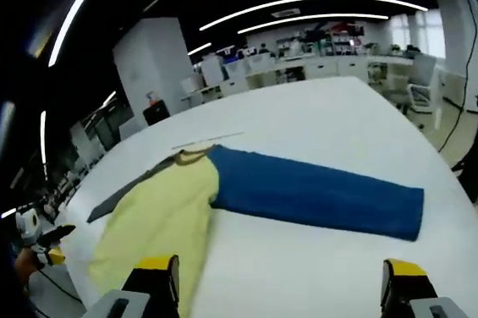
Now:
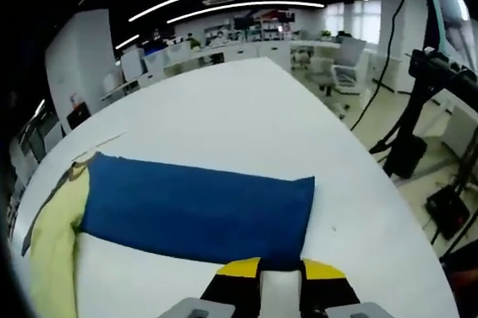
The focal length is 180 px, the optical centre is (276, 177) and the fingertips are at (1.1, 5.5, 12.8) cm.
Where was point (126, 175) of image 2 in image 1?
[253, 165]
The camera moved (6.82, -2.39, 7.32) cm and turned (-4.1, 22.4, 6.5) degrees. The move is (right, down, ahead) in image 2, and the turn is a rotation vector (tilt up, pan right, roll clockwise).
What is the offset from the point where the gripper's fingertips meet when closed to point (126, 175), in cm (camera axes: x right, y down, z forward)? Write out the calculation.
In image 1: (253, 165)
Lens distortion: too large to triangulate
Depth: about 20.2 cm
Right of the camera: about -22.7 cm
Down from the camera: about -0.3 cm
Offset = (right, down, depth) - fingertips = (-22.7, -0.3, 20.2) - (1.1, 5.5, 12.8) = (-23.8, -5.8, 7.4) cm
If I closed now, would that point be between the fingertips? no
